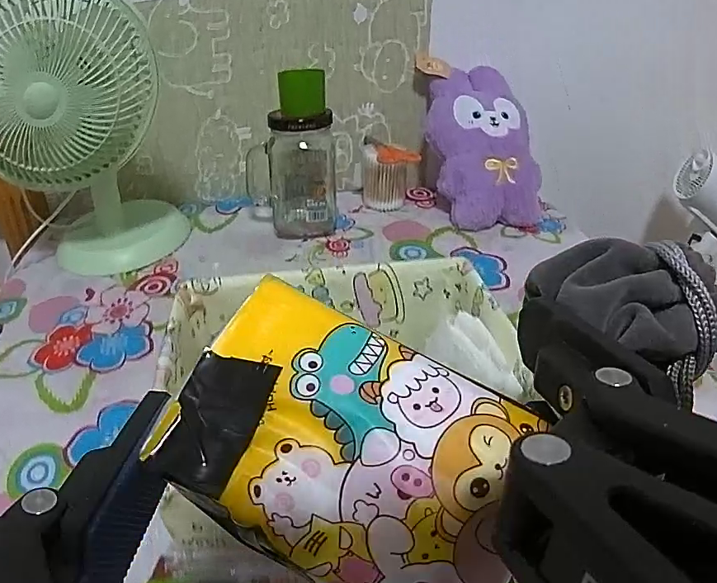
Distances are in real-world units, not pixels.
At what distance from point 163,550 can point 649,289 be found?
280 mm

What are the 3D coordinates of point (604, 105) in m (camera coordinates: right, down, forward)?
(0.390, -0.287, 0.695)

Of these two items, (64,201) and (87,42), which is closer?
(87,42)

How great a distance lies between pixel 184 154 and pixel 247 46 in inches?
6.65

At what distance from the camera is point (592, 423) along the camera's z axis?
7.8 cm

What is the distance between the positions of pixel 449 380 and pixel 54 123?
0.439 metres

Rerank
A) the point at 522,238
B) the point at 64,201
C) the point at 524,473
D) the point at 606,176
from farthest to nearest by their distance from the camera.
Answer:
1. the point at 606,176
2. the point at 64,201
3. the point at 522,238
4. the point at 524,473

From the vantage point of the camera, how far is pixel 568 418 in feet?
0.265

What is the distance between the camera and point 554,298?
0.125 meters

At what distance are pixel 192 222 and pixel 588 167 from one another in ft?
2.004

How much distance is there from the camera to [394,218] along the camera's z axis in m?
0.624

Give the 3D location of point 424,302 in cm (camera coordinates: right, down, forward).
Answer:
(4.5, 0.8, 34.8)

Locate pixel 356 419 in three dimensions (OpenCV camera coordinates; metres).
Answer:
(0.000, 0.024, 0.094)

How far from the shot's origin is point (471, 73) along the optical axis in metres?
0.623

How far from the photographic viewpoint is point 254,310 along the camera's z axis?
4.20 inches

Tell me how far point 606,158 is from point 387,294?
0.602 meters

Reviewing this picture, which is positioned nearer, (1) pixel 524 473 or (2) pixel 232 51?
(1) pixel 524 473

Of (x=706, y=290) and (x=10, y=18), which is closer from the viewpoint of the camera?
(x=706, y=290)

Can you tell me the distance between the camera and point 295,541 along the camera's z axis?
0.275 ft

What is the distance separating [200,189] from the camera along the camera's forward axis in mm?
675

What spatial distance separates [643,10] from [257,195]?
668mm

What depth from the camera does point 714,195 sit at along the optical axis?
61.5 centimetres

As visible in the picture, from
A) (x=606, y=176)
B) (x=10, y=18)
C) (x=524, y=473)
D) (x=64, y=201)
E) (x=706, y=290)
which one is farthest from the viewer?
(x=606, y=176)
